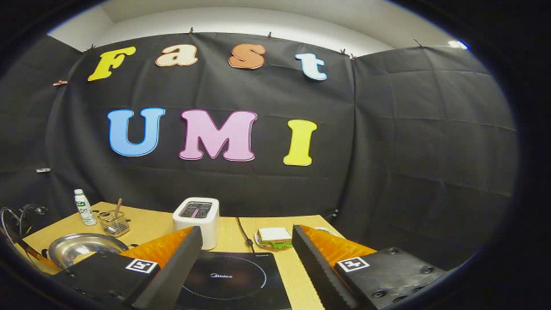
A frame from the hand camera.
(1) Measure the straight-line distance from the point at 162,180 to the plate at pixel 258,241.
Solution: 59.6 cm
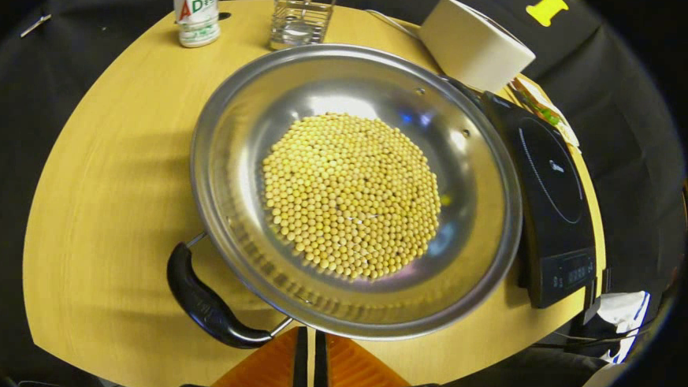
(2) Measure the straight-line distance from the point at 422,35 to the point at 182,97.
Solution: 49.8 cm
